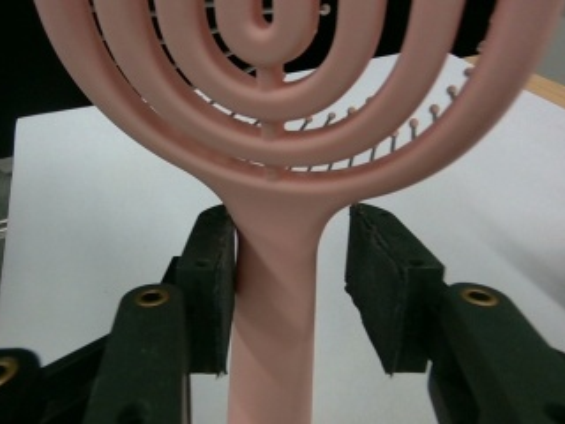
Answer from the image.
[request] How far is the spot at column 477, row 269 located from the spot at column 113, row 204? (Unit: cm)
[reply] 24.7
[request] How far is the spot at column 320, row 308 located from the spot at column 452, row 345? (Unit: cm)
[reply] 15.2
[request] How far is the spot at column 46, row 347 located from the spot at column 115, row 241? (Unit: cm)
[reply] 7.7
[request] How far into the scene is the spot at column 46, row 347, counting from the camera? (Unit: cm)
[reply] 19.0
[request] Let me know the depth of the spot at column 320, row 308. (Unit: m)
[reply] 0.214
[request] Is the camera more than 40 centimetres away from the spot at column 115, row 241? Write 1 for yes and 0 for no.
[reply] 0
